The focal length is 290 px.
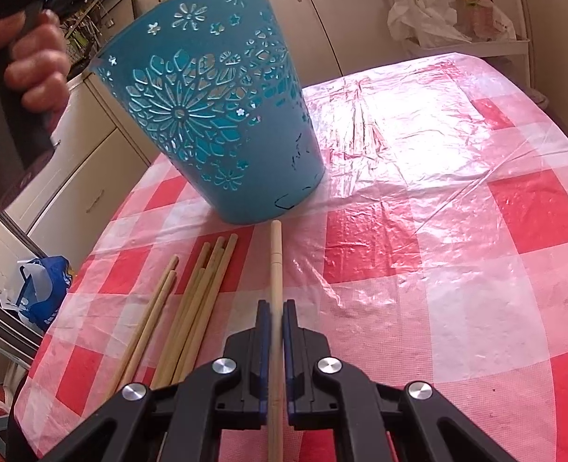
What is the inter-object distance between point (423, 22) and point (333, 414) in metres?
0.809

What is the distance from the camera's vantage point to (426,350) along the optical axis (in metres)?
0.108

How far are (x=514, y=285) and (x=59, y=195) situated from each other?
4.681 feet

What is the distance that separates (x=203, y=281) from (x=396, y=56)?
993 millimetres

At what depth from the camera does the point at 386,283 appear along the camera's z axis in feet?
0.461

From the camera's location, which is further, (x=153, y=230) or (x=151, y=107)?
(x=153, y=230)

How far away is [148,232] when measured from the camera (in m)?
0.279

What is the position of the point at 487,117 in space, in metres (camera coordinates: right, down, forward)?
(0.175, -0.099, 0.188)

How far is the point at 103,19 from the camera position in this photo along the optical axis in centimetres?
114.3

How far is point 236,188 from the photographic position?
0.197m

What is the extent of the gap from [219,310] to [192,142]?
10.7 cm

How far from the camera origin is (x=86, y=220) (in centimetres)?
111.3

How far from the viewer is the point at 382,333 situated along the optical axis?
12.3 centimetres

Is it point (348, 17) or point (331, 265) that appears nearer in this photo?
point (331, 265)

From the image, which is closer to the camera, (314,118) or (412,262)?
(412,262)

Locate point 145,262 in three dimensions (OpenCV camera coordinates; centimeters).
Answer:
(-12.9, 2.9, 24.5)

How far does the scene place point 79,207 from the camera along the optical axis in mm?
1086
